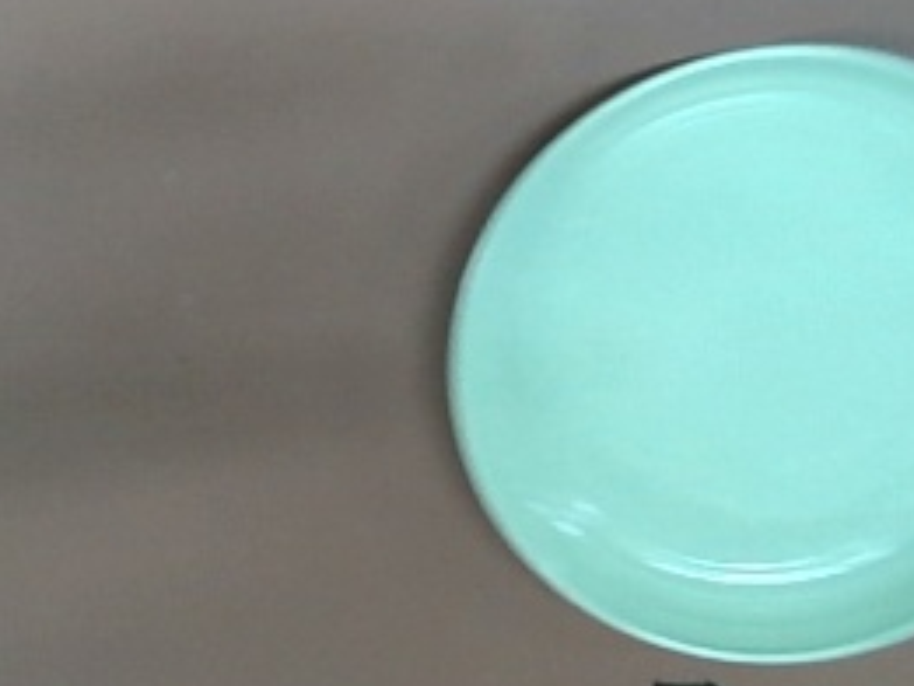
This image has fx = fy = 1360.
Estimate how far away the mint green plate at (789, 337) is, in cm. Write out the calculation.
Physical span ≈ 19.8 cm
Edge pixels: (787, 47), (787, 659)
Apparent span = 659 - 47 = 612 px
Depth = focal length * physical span / apparent span = 1360 * 19.8 / 612 = 44.0 cm
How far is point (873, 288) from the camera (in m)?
0.42
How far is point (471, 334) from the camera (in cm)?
42.2
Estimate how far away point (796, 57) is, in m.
0.39
